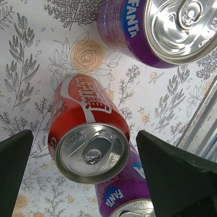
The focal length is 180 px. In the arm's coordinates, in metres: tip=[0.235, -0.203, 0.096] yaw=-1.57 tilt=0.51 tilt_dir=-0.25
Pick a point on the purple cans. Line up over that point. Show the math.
Purple cans: at (123, 199)
Where the gripper would land: (83, 132)
Offset right in the picture: about 0.033 m
Offset up in the picture: about -0.060 m
Picture right, in the arm's axes = (cos(yaw), sin(yaw)) = (cos(-1.57), sin(-1.57)) = (0.001, -1.000)
Picture up, in the arm's axes = (-sin(yaw), cos(yaw)) = (1.000, 0.001)
Move = offset right * picture right + offset up * picture up = 0.033 * (0.001, -1.000) + (-0.060) * (1.000, 0.001) = (-0.060, -0.033) m
Target = tip + move = (0.235, -0.203) + (-0.060, -0.033) = (0.175, -0.236) m
Distance to move = sqrt((-0.060)^2 + (-0.033)^2) = 0.068 m
Lined up before the move (within 0.02 m)? 0.068 >= 0.02, so no
